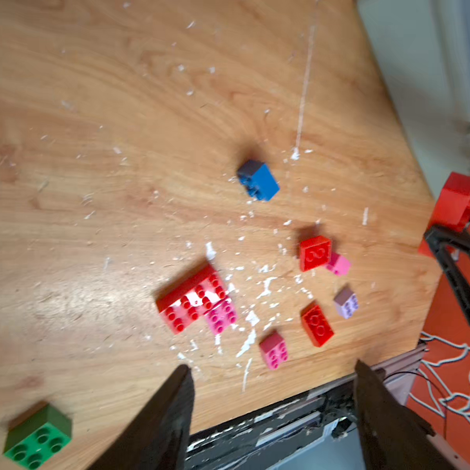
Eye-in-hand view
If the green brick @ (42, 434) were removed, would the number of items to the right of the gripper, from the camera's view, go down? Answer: No.
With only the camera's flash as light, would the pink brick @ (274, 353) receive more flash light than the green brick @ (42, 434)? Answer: No.
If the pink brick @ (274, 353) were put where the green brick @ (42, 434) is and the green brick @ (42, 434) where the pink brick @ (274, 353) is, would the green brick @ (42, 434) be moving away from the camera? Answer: Yes.
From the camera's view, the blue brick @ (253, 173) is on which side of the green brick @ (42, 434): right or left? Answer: Right.
